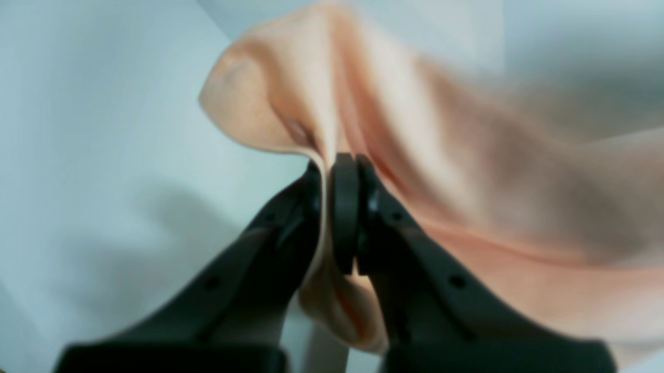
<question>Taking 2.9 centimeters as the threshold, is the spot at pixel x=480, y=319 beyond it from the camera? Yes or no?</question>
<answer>Yes</answer>
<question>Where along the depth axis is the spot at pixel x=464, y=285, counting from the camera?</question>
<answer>Looks like 6.1 centimeters.</answer>
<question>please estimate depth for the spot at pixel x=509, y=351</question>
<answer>It's 3.9 centimeters away.</answer>
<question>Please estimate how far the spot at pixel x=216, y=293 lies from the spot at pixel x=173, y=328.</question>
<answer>I'd say 1.0 centimeters.</answer>
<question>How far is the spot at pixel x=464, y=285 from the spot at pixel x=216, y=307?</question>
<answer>About 5.2 centimeters apart.</answer>
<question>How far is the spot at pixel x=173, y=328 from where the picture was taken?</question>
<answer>The camera is 5.0 centimeters from the spot at pixel x=173, y=328.</answer>
